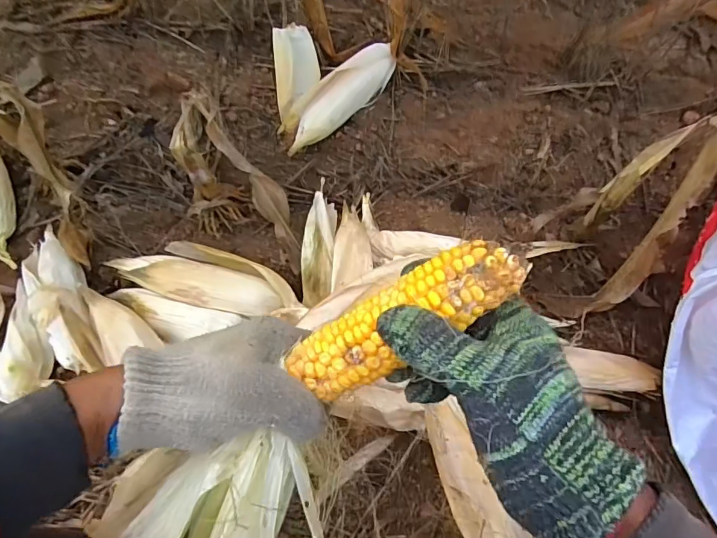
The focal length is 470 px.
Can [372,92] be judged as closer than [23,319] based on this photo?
No

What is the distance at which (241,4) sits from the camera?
94.6cm

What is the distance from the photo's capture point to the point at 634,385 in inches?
26.42

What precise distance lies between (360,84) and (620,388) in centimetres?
64.7

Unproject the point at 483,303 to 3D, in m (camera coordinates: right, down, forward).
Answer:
(0.063, 0.018, 0.237)

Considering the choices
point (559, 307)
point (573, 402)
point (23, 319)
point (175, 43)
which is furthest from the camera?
point (175, 43)

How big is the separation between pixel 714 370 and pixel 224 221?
2.384 ft

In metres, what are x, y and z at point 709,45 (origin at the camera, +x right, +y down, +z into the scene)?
(0.718, -0.457, 0.958)

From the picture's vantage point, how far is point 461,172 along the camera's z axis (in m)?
0.83

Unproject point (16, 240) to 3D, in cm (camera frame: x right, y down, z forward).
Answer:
(-58.0, -4.8, 79.4)

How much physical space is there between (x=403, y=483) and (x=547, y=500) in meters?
0.48

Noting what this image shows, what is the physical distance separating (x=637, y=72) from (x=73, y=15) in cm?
112.0

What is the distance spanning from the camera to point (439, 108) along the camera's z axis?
0.88 m

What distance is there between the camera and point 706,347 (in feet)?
1.81

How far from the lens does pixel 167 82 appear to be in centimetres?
88.4

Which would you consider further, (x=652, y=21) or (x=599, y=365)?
(x=652, y=21)

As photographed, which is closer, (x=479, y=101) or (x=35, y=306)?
(x=35, y=306)

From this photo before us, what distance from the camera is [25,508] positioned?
0.730 feet

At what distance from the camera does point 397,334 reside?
22.4cm

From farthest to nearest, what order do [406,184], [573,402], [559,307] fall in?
[406,184], [559,307], [573,402]

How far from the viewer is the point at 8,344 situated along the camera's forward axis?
0.66 meters

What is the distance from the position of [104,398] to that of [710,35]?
1255 millimetres

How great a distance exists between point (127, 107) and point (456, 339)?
88.2 centimetres
